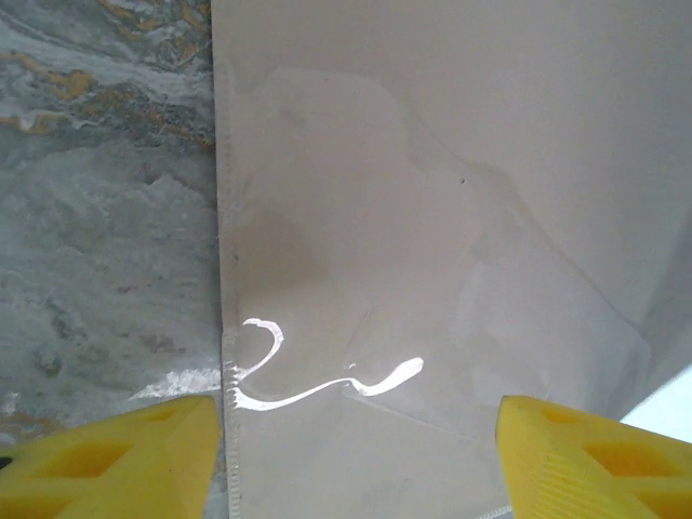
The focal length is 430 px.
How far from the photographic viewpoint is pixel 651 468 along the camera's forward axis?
6.6 centimetres

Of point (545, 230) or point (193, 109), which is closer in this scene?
point (193, 109)

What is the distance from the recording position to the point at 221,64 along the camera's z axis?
96 mm

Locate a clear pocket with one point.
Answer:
(433,280)

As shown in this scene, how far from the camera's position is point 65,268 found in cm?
9.4

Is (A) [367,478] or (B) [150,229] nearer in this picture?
(B) [150,229]

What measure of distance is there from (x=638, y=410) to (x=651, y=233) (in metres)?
0.090

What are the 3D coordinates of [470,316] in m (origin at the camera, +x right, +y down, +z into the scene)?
(0.041, 0.019, 0.145)

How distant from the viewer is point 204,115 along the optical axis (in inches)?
3.86

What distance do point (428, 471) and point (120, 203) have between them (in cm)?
13.5

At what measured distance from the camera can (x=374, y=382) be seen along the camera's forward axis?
0.444ft

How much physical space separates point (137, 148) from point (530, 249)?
126mm

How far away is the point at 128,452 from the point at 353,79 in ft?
0.314

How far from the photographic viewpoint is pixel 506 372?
15.9 centimetres

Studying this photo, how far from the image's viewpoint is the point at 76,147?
0.090 m

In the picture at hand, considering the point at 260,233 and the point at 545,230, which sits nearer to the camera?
the point at 260,233

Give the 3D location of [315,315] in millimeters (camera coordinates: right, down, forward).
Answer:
(-10, 16, 121)

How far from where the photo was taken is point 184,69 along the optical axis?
94 mm
